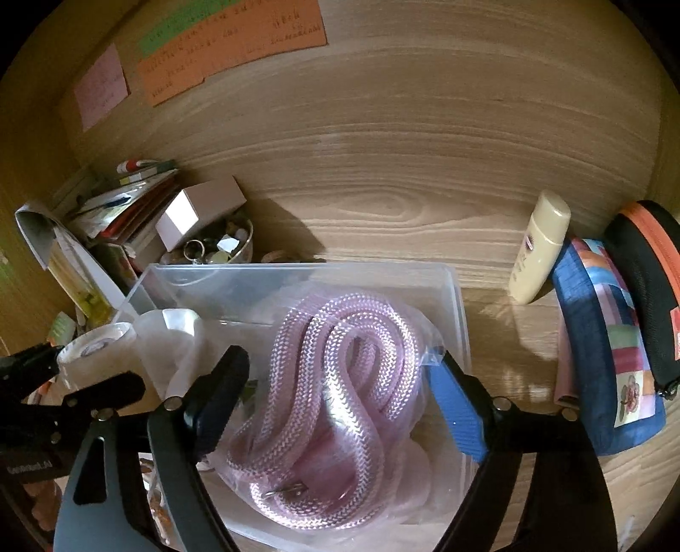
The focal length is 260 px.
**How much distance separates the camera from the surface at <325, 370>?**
Its depth is about 0.101 m.

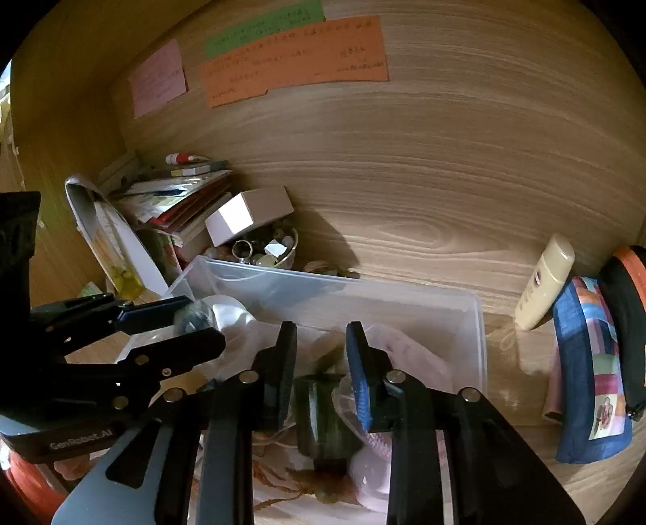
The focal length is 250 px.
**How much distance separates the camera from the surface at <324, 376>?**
Its depth is about 0.140 m.

